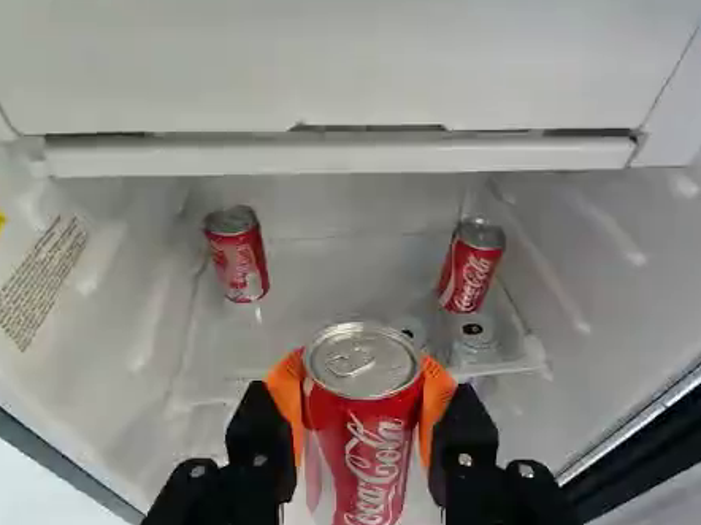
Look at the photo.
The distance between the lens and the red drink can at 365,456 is 6.2 inches.
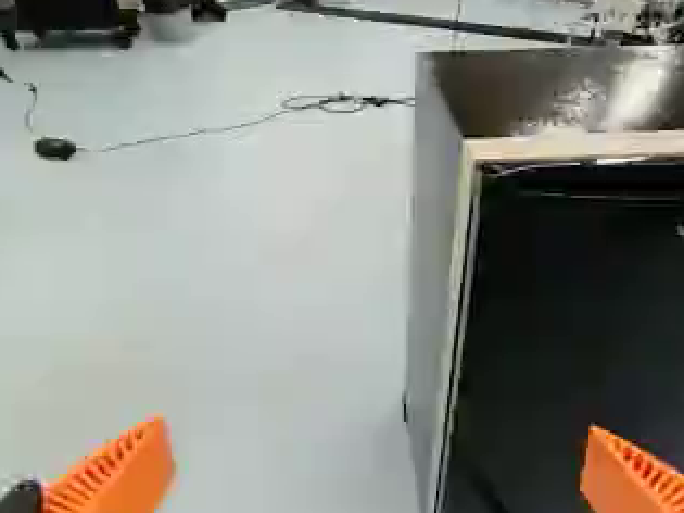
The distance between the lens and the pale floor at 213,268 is 70.2 inches.
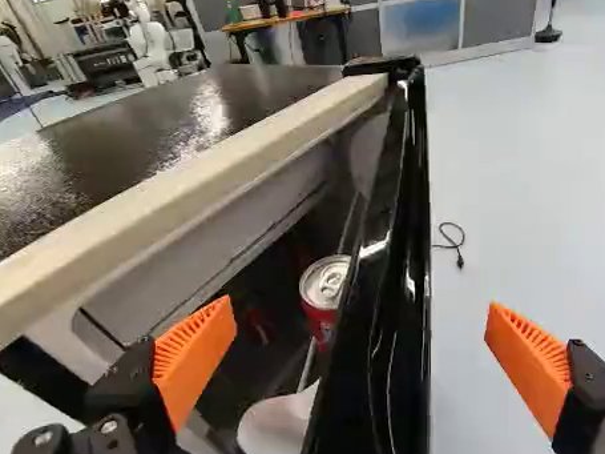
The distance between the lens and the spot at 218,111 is 15.6 inches.
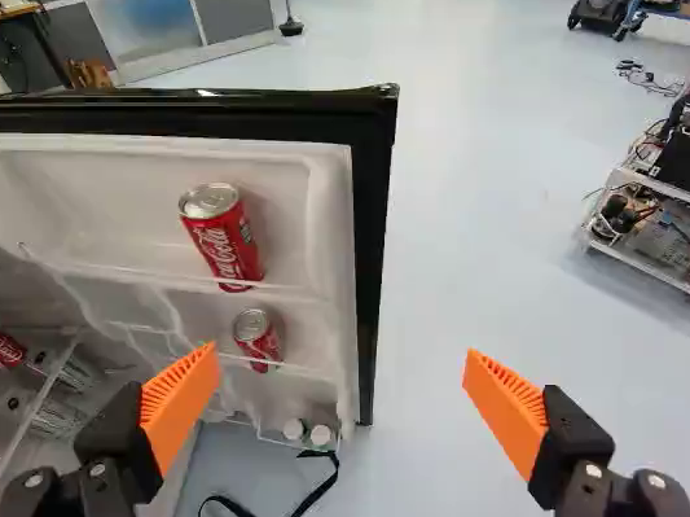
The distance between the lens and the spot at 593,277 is 44.6 inches.
